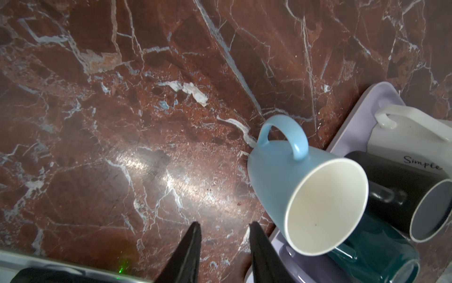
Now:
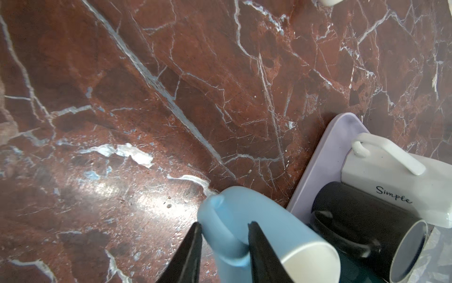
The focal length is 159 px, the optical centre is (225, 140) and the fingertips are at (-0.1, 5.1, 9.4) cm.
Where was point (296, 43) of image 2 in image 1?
[339, 8]
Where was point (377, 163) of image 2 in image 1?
[404, 134]
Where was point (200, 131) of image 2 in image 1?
[246, 82]
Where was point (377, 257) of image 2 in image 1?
[399, 208]
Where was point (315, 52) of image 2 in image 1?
[356, 19]
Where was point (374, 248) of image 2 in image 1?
[398, 196]
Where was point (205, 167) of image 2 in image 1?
[247, 115]
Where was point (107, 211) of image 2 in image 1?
[170, 136]
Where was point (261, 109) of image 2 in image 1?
[300, 69]
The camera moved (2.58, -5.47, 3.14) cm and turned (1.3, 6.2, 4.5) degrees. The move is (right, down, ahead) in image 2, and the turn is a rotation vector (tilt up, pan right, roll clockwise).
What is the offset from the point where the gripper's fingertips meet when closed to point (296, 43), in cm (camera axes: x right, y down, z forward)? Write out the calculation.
Same point in image 1: (339, 8)
Lens distortion: small, but non-square pixels can throw off triangulation
Depth ~ 19.0 cm
Right of the camera ~ 8.6 cm
Down from the camera ~ -10.9 cm
From the fingertips = (right, down, depth) - fingertips = (8.6, -10.9, 19.0) - (-0.1, 5.1, 9.4) = (8.7, -16.0, 9.6) cm
Would the fingertips close on that exact spot? no
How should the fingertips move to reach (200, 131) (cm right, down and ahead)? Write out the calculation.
Same point in image 1: (246, 82)
Lens distortion: small
Without the rotation = (246, 82) rotated by (-1.3, -6.2, -4.5) degrees = (224, 86)
Disparity in y = 86 - 131 = -45 px
Pixels from centre = 86 - 140 = -54 px
Depth = (focal length * move down - pixels from centre * move ahead) / disparity = (159 * (-5.47) - (-54) * 3.14) / (-45) = (-869.73 - (-169.56)) / (-45) = -700.17 / (-45) = 15.6 cm
Right of the camera = (x - centre x) * depth / focal length = (200 - 225) * 15.6 / 159 = -2.5 cm
Down from the camera = (y - centre y) * depth / focal length = (131 - 140) * 15.6 / 159 = -0.9 cm
From the fingertips = (right, down, depth) - fingertips = (-2.5, -0.9, 15.6) - (-0.1, 5.1, 9.4) = (-2.4, -6.0, 6.2) cm
Would the fingertips close on that exact spot? no
